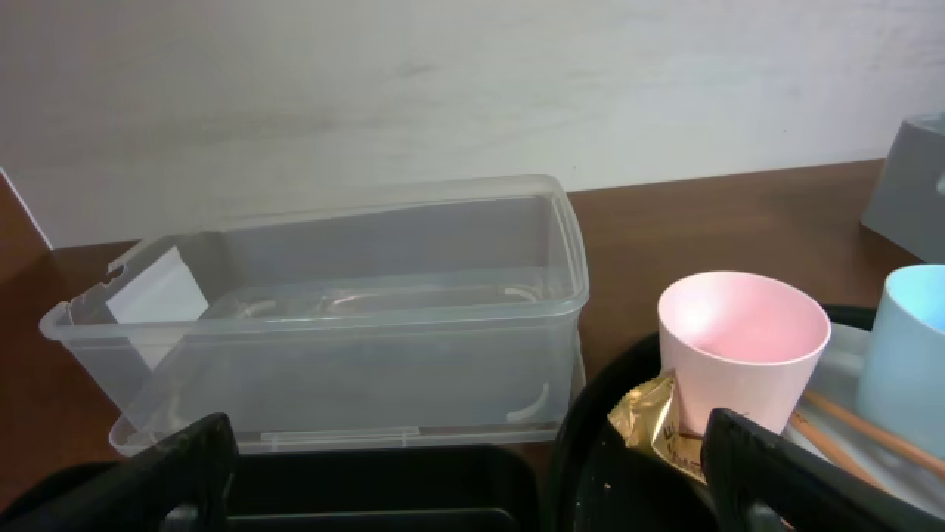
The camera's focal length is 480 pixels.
Which way should the gripper drift, left or right, to steer clear of the blue cup?
a) left
b) right
-> a
Reading the scene left to right like a line of text, which comes first, the blue cup or the brown wrapper?
a) the blue cup
b) the brown wrapper
-> b
Left or right: which direction should I push the brown wrapper to widen its gap from the photo's centre line?
a) left
b) right
-> b
